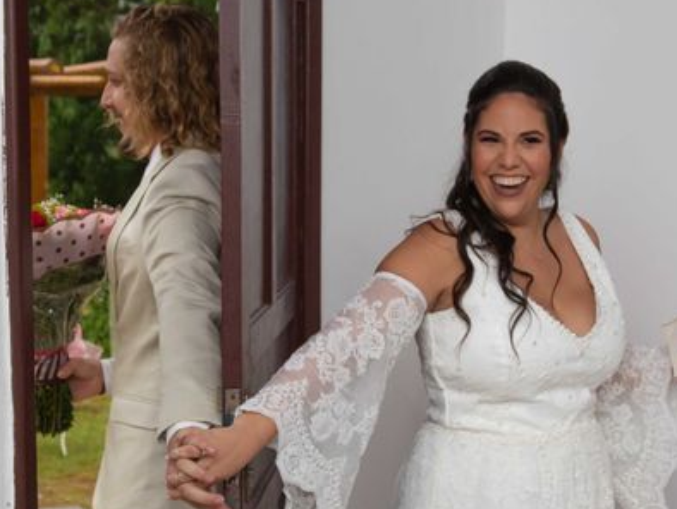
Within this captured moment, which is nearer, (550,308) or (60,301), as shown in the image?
(550,308)

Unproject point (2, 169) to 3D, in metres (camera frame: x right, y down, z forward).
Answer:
(-0.52, -0.13, 2.41)

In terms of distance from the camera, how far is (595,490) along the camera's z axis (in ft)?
8.74

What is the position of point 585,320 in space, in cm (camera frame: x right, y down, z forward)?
(42, 11, 264)

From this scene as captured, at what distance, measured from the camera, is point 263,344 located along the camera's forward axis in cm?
243

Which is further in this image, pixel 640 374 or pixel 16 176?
pixel 640 374

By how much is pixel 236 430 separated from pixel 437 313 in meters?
0.50

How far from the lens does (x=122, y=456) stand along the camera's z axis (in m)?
2.85

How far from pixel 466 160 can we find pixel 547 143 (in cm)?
15

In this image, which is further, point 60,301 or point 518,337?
point 60,301

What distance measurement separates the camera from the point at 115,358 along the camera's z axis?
2.89 m

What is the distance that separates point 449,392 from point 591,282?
0.34 metres

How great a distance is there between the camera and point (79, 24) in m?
7.76

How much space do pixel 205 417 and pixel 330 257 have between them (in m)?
0.77

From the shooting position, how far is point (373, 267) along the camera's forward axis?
127 inches

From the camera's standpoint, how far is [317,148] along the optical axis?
296 centimetres

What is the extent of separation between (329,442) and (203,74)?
842 mm

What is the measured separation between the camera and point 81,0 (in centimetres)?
781

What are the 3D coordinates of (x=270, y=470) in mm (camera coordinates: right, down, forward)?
(-113, 359, 2562)

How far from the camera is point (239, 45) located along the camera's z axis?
2.15m

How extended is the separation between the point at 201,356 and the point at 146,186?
0.42m
